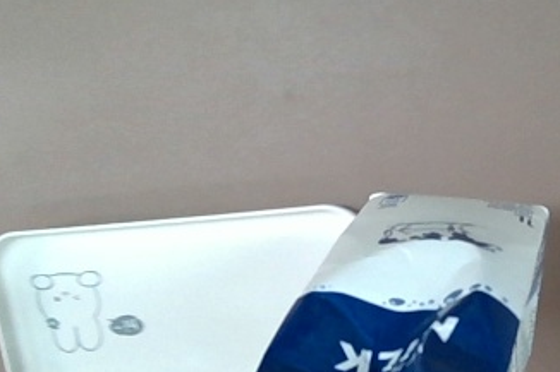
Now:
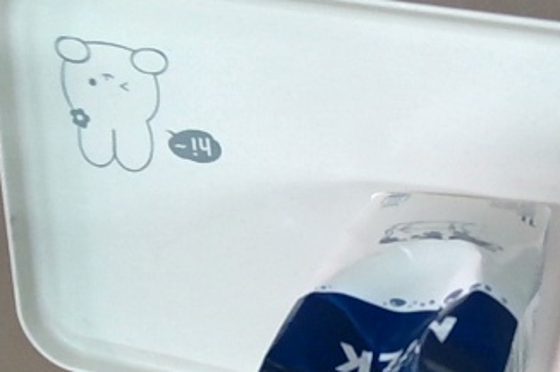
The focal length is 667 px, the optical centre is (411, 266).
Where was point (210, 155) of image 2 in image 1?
[138, 328]
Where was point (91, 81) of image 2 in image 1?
[56, 298]
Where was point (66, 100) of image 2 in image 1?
[42, 314]
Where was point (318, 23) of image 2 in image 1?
[183, 236]
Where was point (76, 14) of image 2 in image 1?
[41, 260]
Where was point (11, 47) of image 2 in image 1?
[4, 288]
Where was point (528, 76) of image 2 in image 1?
[310, 240]
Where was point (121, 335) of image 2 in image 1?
out of view
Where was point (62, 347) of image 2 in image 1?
out of view
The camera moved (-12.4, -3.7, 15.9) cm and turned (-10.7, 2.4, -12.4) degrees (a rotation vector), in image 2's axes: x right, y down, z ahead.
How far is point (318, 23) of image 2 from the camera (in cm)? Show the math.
In image 1: (183, 236)
Lens distortion: small
Corrected for the turn = (183, 236) rotated by (10.7, -2.4, 12.4) degrees = (169, 54)
Shift in x = 169 - 318 = -149 px
Pixels from centre = 169 - 411 = -242 px
Depth = (focal length * move right - pixels from centre * move ahead) / shift = (667 * (-12.4) - (-242) * 15.9) / (-149) = (-8270.8 - (-3847.8)) / (-149) = -4423 / (-149) = 29.7 cm
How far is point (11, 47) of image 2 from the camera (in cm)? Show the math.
In image 1: (4, 288)
Lens distortion: too large to triangulate
Depth by eye ~ 32.8 cm
